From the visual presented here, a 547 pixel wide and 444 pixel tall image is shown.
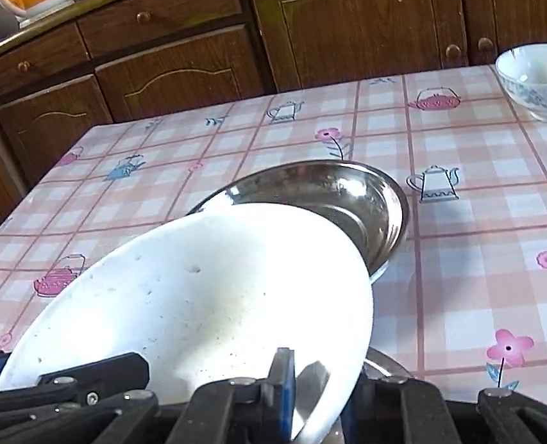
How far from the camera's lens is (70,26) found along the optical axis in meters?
0.94

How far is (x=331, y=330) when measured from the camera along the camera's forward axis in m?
0.14

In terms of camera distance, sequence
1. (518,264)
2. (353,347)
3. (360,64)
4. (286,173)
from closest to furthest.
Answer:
1. (353,347)
2. (518,264)
3. (286,173)
4. (360,64)

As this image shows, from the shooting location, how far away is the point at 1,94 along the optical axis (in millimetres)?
1087

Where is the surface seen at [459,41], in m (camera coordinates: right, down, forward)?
(0.328, -0.328, 0.771)

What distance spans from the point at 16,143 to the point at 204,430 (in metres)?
1.33

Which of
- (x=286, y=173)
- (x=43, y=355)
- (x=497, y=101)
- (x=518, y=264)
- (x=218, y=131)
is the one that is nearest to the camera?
(x=43, y=355)

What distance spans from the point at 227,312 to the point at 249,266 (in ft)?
0.07

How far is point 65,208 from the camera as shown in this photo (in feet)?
2.08

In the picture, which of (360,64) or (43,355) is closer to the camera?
(43,355)

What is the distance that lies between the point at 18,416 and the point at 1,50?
1183mm

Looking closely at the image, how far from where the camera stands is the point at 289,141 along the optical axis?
23.68 inches

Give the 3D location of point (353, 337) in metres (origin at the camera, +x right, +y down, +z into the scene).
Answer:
(0.019, 0.028, 0.113)

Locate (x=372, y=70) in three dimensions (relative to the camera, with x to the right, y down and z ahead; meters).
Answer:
(0.180, -0.284, 0.850)

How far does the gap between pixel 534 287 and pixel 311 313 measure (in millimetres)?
232

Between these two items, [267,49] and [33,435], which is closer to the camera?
[33,435]

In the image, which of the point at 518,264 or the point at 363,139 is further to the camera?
the point at 363,139

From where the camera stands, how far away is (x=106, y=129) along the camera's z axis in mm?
860

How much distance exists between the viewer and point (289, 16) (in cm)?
82.8

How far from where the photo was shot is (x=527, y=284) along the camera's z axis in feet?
1.03

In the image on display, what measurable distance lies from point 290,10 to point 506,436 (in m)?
0.87

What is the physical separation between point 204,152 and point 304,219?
1.634ft

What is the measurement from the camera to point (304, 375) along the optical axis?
0.14 m
